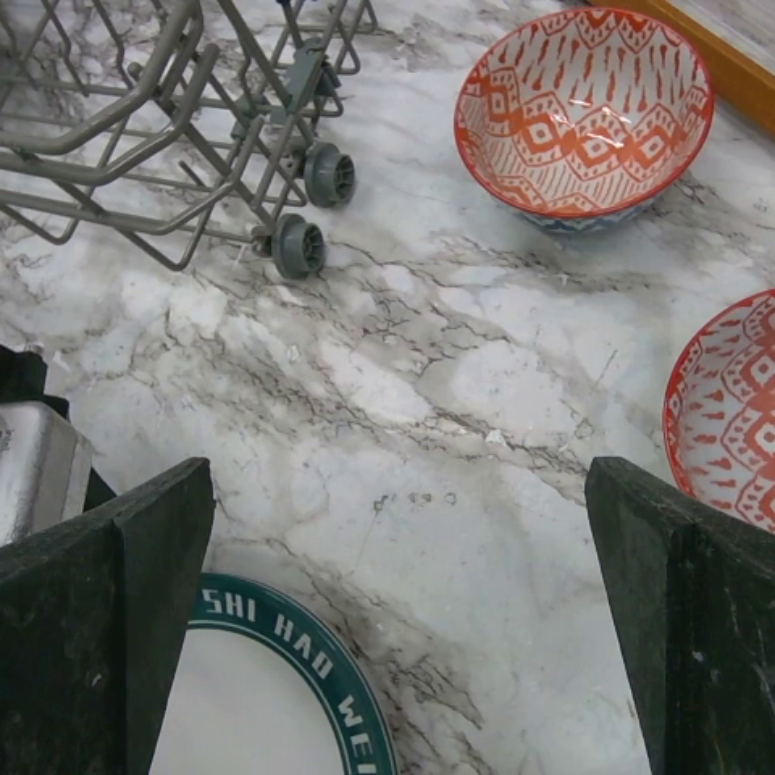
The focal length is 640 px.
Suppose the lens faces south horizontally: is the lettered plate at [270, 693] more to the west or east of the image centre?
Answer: east
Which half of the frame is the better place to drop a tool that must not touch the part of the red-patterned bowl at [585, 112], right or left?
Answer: left
